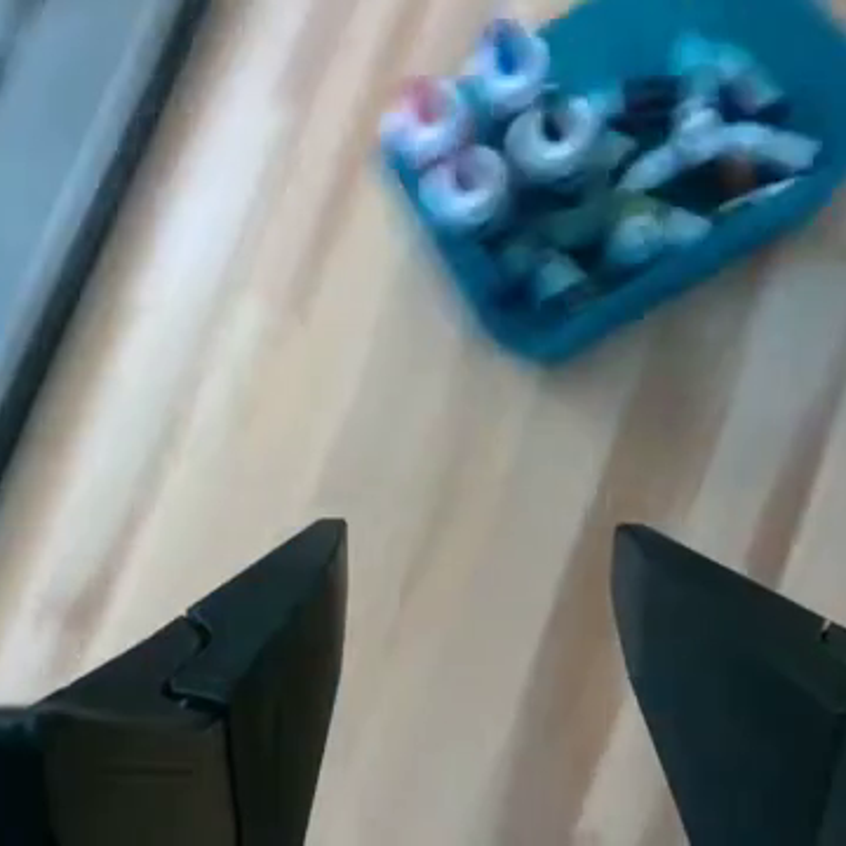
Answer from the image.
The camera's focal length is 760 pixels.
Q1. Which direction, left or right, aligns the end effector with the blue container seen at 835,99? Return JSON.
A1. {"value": "right"}

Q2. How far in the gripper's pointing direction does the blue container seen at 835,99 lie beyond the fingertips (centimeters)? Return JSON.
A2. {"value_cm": 23.9}

